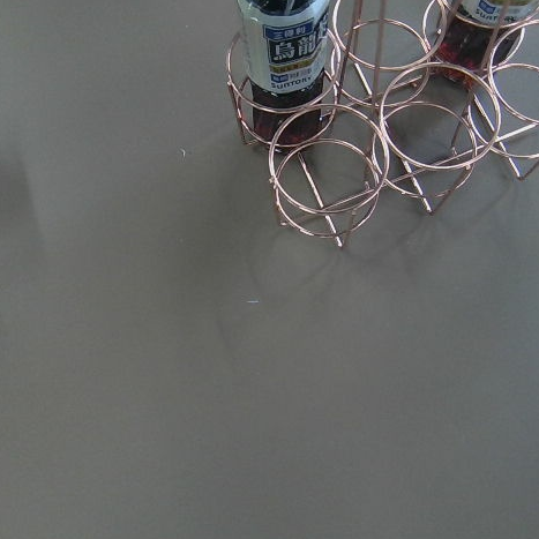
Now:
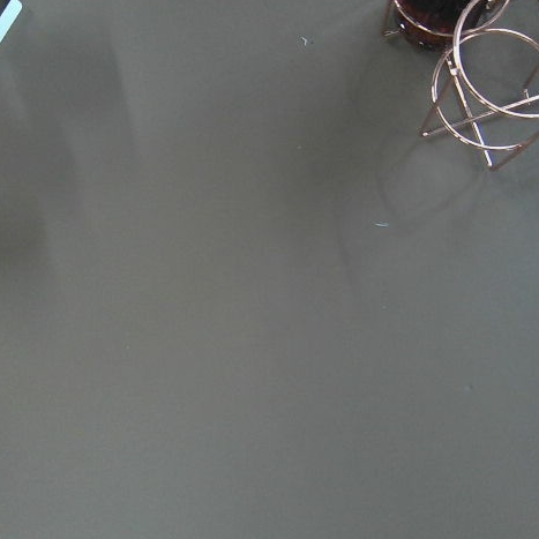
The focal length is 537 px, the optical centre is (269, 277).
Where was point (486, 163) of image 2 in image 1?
[337, 244]
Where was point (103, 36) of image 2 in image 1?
[15, 157]
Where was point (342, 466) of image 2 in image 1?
[228, 523]
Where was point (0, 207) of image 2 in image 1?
out of view
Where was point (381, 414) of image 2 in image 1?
[261, 471]
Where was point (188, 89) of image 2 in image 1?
[87, 197]
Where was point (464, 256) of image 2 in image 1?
[325, 325]
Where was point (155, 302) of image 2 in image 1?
[59, 383]
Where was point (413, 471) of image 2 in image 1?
[292, 522]
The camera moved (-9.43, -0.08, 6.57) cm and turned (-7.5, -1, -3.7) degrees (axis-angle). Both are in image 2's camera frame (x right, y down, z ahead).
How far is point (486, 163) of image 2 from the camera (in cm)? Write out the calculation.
Match in image 1: (337, 244)
Lens distortion: small
With the camera's turn undone = (337, 244) rotated by (7.5, 1, 3.7) degrees = (352, 177)
Parallax in x = 352 − 486 = -134 px
Pixels from centre = 352 − 269 = 83 px
Depth = (focal length × move right − pixels from centre × move ahead) ÷ parallax = (537 × (-9.43) − 83 × 6.57) ÷ (-134) = (-5063.91 − 545.31) ÷ (-134) = -5609.22 ÷ (-134) = 41.9 cm
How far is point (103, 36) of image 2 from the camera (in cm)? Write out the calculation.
Match in image 1: (15, 157)
Lens distortion: small
With the camera's turn undone = (15, 157) rotated by (7.5, 1, 3.7) degrees = (27, 65)
Parallax in x = 27 − 103 = -76 px
Pixels from centre = 27 − 269 = -242 px
Depth = (focal length × move right − pixels from centre × move ahead) ÷ parallax = (537 × (-9.43) − (-242) × 6.57) ÷ (-76) = (-5063.91 − (-1589.94)) ÷ (-76) = -3473.97 ÷ (-76) = 45.7 cm
